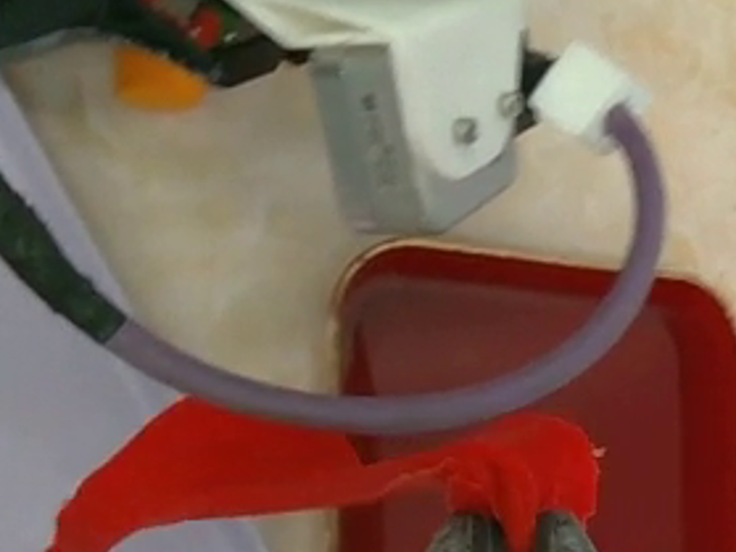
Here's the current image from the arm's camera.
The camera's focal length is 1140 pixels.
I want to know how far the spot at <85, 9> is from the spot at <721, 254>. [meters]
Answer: 0.272
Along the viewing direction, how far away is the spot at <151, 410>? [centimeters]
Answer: 35.2
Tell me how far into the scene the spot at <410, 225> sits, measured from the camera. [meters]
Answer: 0.253
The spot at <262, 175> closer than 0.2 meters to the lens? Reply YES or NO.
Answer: NO
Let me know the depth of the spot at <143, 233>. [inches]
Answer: 14.4
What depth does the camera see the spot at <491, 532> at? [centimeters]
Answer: 13.5
